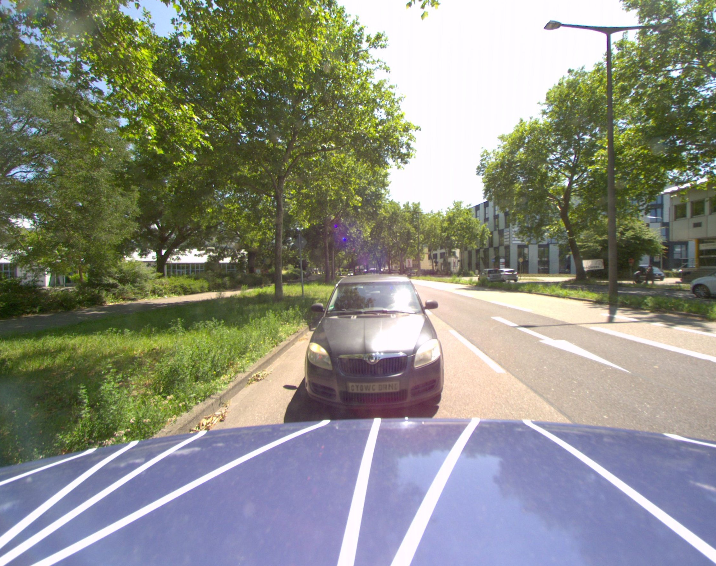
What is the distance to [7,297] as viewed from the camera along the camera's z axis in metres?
10.9

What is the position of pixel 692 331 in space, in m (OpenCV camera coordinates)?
(8.27, 1.19, 6.61)

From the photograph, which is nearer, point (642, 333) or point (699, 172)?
point (642, 333)

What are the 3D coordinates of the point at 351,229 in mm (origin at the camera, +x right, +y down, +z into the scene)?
(-573, -6804, 36778)

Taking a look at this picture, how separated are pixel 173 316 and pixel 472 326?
9.79 m

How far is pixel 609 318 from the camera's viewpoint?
8.49 meters

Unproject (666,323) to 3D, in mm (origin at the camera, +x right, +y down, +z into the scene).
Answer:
(8597, 1130, 7493)

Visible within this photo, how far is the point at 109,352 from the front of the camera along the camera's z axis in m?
5.94

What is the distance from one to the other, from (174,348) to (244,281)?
2189 cm

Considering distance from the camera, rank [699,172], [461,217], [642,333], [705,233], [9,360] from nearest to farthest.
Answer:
[9,360], [642,333], [699,172], [705,233], [461,217]

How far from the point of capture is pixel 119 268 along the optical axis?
15.7 metres

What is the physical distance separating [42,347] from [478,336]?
8.95 metres

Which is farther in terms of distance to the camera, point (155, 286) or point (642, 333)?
point (155, 286)

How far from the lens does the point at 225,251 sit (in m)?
39.5

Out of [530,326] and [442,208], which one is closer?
[530,326]

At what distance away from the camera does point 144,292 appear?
1647 cm

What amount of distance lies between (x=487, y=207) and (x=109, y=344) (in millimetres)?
76137

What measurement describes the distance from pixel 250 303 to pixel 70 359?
880cm

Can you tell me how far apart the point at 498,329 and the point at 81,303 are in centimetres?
1612

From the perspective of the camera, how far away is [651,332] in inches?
259

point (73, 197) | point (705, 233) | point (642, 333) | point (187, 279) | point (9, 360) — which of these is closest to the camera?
point (9, 360)

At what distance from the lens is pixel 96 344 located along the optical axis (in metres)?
6.68

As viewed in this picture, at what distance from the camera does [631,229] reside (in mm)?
31842
